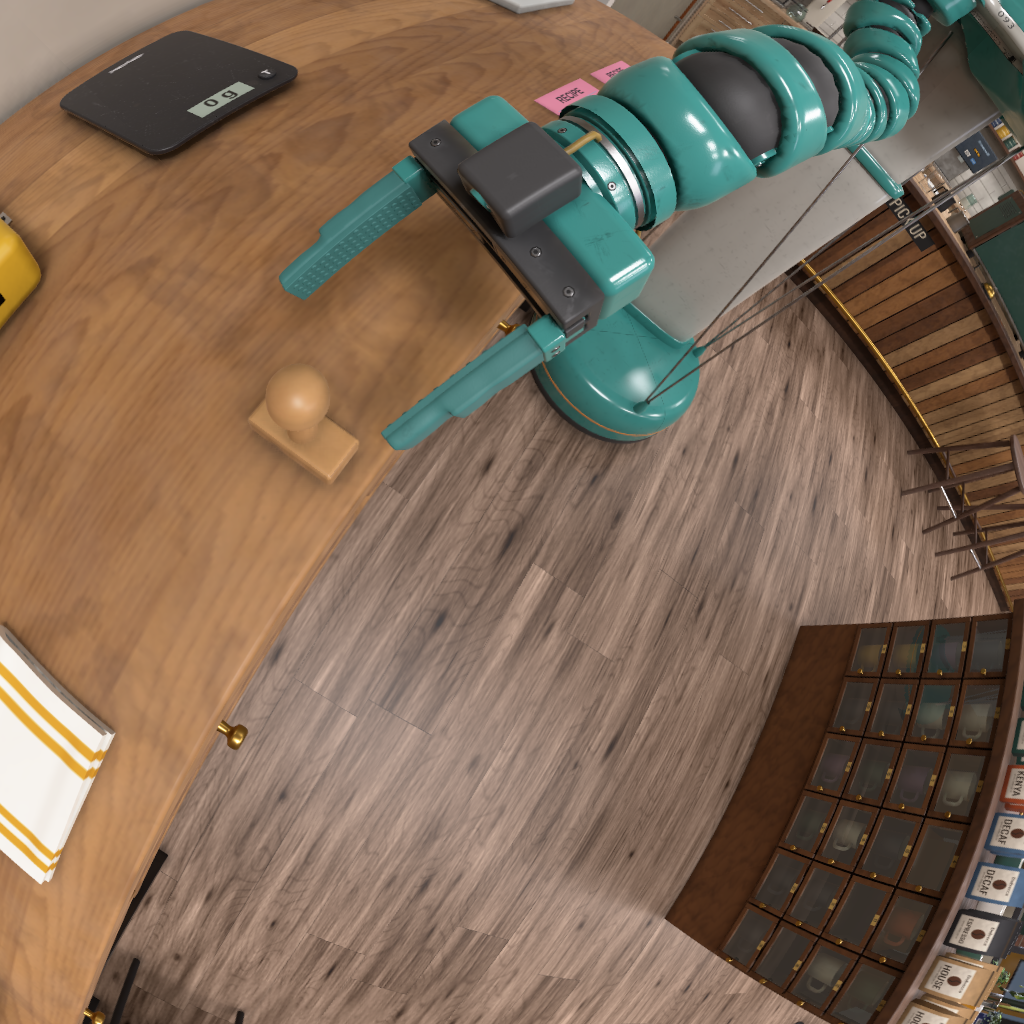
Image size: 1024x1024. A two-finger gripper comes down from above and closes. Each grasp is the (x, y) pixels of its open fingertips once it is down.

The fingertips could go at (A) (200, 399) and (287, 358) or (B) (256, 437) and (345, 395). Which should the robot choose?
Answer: B

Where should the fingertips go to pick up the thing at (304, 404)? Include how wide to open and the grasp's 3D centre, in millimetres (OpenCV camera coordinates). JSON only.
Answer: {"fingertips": [[249, 421], [349, 402]], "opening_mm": 52, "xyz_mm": [-106, -50, 224]}

